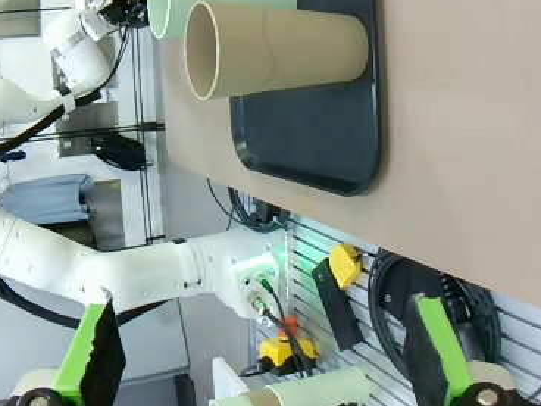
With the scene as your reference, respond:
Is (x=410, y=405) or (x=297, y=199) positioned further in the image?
(x=410, y=405)

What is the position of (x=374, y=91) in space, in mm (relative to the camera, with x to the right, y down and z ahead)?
(96, -101, 475)

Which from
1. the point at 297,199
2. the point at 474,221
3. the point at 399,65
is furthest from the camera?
the point at 297,199

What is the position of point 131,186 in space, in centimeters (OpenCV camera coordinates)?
(-115.6, -13.3, 432.8)

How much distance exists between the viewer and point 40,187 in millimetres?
3901

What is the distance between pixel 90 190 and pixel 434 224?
160.04 inches

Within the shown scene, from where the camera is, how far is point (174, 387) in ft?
16.22

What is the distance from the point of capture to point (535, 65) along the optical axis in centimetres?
32.7

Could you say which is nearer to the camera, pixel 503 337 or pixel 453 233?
pixel 453 233

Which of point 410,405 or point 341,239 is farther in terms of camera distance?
point 341,239

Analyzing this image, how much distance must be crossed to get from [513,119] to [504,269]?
11.4 cm

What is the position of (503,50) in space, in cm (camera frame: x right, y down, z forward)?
(17.0, -10.8, 35.0)

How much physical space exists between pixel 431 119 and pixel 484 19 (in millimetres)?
100

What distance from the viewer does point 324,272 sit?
877 mm

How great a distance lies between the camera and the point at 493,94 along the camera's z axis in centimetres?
36.7

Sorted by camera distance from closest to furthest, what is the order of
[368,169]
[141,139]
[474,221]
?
1. [474,221]
2. [368,169]
3. [141,139]

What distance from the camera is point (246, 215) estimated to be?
1.06 m

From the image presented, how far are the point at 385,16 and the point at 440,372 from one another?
0.41 meters

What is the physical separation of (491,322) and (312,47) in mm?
364

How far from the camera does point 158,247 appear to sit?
3.238ft

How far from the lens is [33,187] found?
3.88 metres

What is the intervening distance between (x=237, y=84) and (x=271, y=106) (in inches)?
9.86

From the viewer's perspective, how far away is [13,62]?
3.81 m
